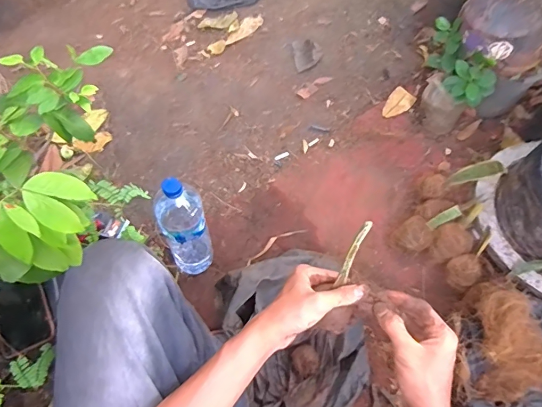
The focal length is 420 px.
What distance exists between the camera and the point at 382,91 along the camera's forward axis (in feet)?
3.69

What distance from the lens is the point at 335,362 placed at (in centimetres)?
77.7

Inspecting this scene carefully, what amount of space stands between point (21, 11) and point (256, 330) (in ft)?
4.20

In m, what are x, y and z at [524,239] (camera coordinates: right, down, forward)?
(0.469, 0.068, 0.782)

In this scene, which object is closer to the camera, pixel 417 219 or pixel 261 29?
pixel 417 219

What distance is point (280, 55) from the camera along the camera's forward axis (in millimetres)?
1193

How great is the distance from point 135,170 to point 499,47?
84.4 cm

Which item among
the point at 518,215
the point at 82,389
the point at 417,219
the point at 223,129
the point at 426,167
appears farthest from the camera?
the point at 223,129

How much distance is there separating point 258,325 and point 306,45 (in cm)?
92.0

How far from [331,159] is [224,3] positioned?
64.3 centimetres

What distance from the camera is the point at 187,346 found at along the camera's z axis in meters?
0.48

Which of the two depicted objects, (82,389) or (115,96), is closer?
(82,389)

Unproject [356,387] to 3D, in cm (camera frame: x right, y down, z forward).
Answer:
(15.1, 32.2, 73.8)

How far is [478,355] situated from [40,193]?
676 millimetres

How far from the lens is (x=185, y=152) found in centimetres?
105.5

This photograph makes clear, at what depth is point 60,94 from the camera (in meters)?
0.48

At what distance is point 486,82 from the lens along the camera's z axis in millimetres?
919

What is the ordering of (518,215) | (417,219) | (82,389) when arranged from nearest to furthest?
(82,389) → (518,215) → (417,219)

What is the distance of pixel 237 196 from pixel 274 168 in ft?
0.39

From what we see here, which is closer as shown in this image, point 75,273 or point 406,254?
point 75,273

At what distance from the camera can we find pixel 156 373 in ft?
1.50

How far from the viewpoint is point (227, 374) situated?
0.46 m

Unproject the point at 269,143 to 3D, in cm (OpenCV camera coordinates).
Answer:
(-0.5, -15.2, 106.8)
